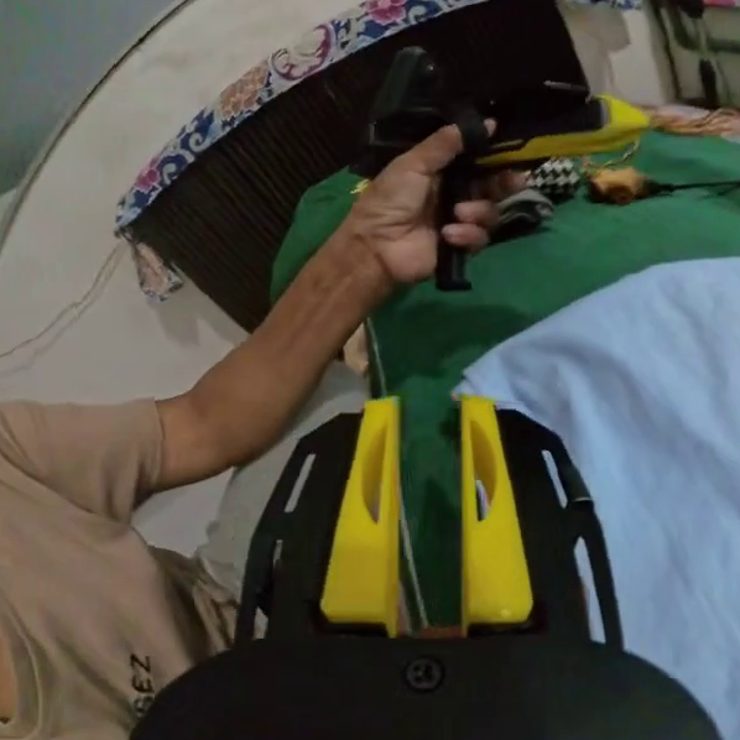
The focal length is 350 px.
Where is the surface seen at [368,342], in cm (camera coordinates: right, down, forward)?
(-0.4, -4.6, 57.0)

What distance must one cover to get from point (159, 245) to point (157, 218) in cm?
10.5

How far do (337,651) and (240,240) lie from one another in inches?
53.20

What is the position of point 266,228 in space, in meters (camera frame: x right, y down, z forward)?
(-0.376, -0.502, 1.185)

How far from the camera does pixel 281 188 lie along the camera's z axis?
110.1cm

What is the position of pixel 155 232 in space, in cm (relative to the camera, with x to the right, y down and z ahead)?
(-80.1, -51.3, 113.3)

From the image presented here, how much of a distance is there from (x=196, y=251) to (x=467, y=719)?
4.723 ft

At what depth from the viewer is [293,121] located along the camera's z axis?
963 millimetres

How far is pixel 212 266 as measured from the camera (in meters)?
1.26

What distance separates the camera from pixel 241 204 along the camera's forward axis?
3.682 ft

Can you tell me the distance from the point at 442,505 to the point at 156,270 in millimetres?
1389

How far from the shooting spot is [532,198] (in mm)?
513

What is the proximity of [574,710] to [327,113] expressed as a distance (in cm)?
127.1

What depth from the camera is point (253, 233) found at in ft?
3.91

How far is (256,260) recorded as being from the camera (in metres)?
1.26

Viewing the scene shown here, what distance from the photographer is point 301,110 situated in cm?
94.1

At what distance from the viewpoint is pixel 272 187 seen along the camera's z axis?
3.594 feet
